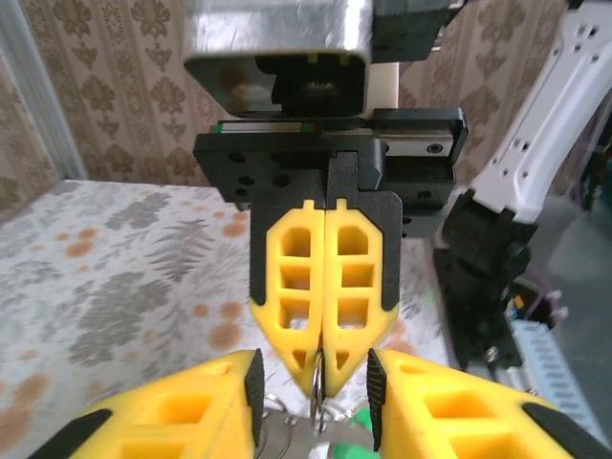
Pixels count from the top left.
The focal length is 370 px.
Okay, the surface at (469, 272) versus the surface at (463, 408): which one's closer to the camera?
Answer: The surface at (463, 408) is closest.
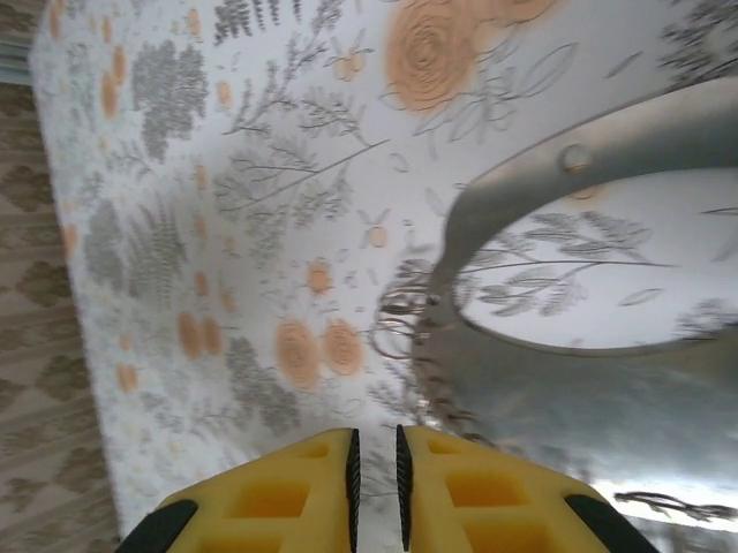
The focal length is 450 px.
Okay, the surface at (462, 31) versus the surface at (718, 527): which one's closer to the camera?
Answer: The surface at (718, 527) is closest.
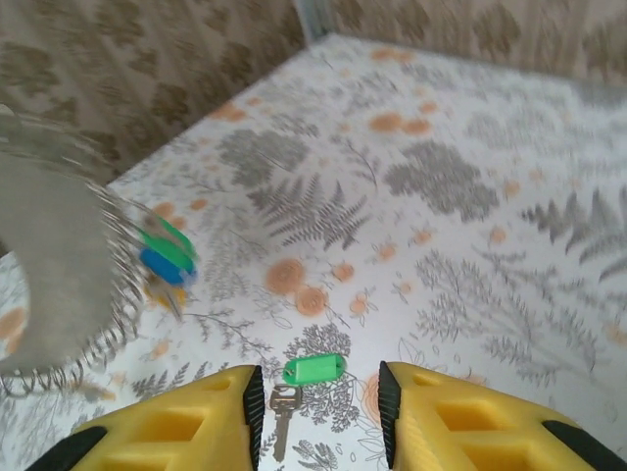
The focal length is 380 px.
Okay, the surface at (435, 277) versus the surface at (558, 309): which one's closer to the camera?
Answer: The surface at (558, 309) is closest.
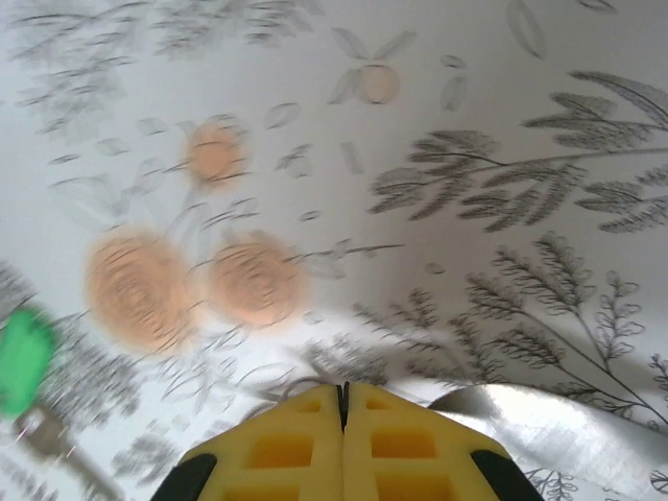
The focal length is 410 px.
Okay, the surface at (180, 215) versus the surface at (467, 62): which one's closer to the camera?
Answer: The surface at (467, 62) is closest.
